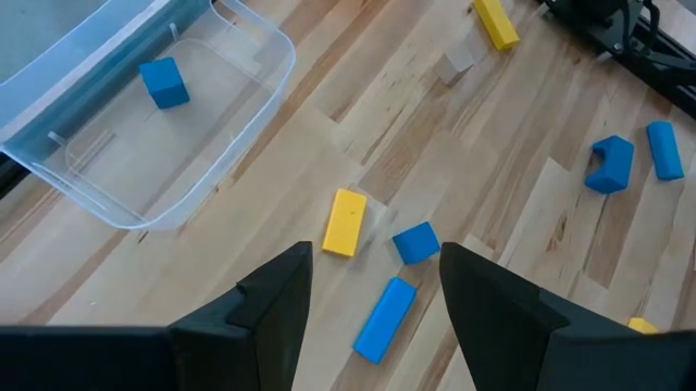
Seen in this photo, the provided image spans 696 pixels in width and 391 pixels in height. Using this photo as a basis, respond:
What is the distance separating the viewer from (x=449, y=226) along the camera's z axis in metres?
0.371

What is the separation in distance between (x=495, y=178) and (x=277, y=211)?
24.3cm

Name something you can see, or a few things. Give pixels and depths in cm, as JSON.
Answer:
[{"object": "yellow block", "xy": [345, 222], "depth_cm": 33.2}]

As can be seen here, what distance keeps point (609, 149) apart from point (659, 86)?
0.169m

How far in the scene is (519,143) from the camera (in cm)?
41.6

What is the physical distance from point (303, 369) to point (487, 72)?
391mm

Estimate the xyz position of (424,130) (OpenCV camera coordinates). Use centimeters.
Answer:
(8.3, -7.5, 39.1)

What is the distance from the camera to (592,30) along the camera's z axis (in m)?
0.459

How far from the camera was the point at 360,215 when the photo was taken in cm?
33.6

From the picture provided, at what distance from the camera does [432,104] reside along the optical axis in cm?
40.2

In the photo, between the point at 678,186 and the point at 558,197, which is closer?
the point at 558,197

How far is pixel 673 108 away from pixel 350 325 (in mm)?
539

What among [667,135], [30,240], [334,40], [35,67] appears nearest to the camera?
[35,67]

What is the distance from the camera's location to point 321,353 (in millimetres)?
314

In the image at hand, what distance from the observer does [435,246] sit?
330 millimetres

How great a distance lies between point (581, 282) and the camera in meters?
0.390

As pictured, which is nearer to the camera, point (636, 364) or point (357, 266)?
point (636, 364)

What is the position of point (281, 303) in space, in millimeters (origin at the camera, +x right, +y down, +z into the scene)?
(-14, 21, 70)
